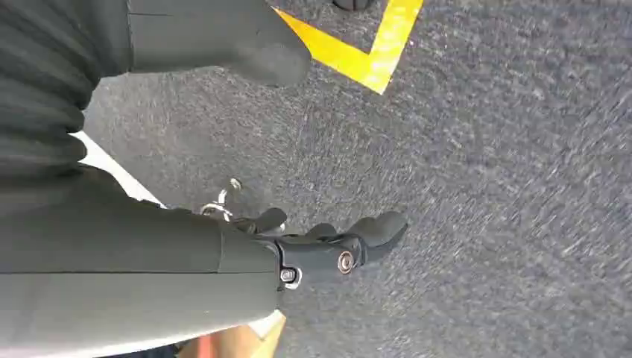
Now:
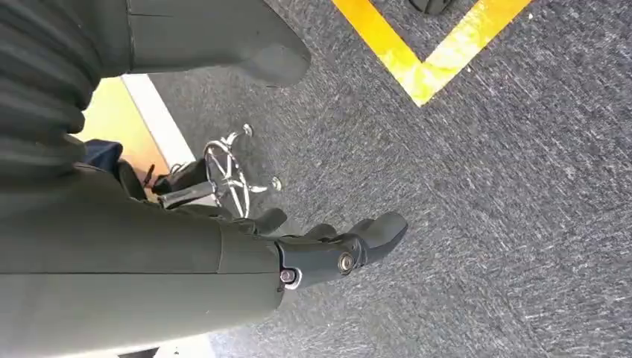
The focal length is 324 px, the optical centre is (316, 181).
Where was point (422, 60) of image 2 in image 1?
[367, 52]
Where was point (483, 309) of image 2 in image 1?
[521, 262]
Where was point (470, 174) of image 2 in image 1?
[452, 134]
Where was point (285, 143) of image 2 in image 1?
[273, 181]
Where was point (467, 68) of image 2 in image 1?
[410, 42]
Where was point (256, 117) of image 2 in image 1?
[239, 168]
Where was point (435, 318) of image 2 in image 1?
[480, 292]
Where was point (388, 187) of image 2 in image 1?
[383, 181]
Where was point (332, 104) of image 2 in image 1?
[304, 125]
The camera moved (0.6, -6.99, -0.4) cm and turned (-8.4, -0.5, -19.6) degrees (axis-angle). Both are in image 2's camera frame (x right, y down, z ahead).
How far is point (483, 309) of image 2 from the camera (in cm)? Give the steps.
Same point in image 1: (521, 262)
Lens distortion: small
Corrected for the turn = (521, 262) rotated by (8.4, 0.5, 19.6) degrees = (487, 276)
Parallax in y = 276 − 309 = -33 px
Pixels from centre = 276 − 181 = 95 px
Depth = (focal length × move down − pixels from centre × move ahead) / parallax = (324 × (-6.99) − 95 × (-0.4)) / (-33) = (-2264.76 − (-38)) / (-33) = -2226.76 / (-33) = 67.5 cm
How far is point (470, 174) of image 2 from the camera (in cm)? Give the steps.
Same point in image 1: (452, 134)
Lens distortion: small
Corrected for the turn = (452, 134) rotated by (8.4, 0.5, 19.6) degrees = (475, 136)
Parallax in y = 136 − 174 = -38 px
Pixels from centre = 136 − 181 = -45 px
Depth = (focal length × move down − pixels from centre × move ahead) / parallax = (324 × (-6.99) − (-45) × (-0.4)) / (-38) = (-2264.76 − 18) / (-38) = -2282.76 / (-38) = 60.1 cm
